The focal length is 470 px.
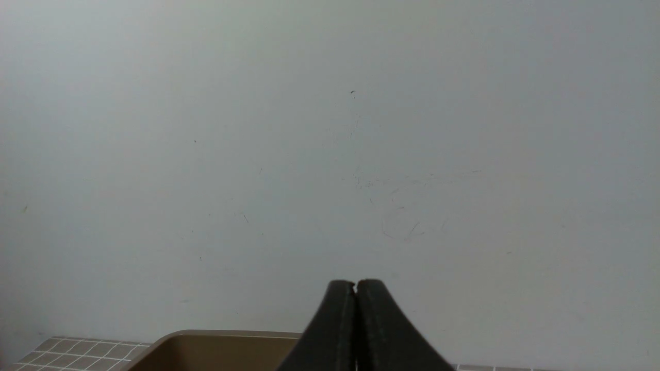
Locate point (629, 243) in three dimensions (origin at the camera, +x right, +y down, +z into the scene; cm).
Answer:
(34.6, 5.9, 56.1)

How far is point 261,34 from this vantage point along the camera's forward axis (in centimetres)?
60.8

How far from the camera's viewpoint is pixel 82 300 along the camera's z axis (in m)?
0.878

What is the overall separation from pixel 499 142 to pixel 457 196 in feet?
0.283

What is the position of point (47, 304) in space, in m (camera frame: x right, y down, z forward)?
(-0.568, 0.214, 0.911)

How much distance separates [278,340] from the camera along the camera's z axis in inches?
25.33

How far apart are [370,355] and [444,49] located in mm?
516

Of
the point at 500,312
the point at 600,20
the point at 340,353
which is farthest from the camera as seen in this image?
the point at 500,312

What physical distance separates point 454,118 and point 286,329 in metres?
0.429

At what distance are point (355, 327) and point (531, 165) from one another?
52.3cm

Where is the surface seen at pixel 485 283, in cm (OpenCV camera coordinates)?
(19.6, 12.1, 63.1)

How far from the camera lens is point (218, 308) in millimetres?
787

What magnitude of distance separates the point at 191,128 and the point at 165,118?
0.144ft

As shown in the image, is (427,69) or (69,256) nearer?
(427,69)

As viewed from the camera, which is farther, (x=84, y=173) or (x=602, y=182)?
(x=84, y=173)

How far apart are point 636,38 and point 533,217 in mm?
225

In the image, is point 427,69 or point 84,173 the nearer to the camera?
point 427,69

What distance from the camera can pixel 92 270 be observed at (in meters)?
0.843

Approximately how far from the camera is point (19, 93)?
75.8cm

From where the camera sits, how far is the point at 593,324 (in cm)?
61.0

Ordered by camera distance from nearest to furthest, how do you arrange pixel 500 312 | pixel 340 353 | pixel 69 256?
pixel 340 353, pixel 500 312, pixel 69 256

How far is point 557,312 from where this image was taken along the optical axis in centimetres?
61.8

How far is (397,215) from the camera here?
63.5 cm
